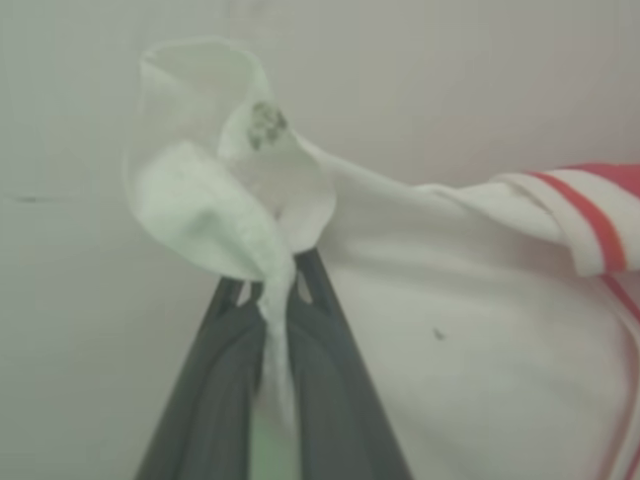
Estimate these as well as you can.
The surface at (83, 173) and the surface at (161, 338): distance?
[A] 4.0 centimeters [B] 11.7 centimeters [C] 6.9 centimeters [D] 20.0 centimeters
[B]

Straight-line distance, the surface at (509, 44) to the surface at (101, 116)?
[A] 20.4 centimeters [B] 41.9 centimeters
[A]

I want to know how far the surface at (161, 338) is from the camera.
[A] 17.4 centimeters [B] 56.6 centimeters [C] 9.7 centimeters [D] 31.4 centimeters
[D]

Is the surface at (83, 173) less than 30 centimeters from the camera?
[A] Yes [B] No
[A]

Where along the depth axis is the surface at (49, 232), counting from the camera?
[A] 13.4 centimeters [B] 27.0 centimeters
[B]

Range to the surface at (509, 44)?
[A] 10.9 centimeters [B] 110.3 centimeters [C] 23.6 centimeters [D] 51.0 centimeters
[C]

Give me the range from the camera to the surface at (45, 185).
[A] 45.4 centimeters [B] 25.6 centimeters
[B]

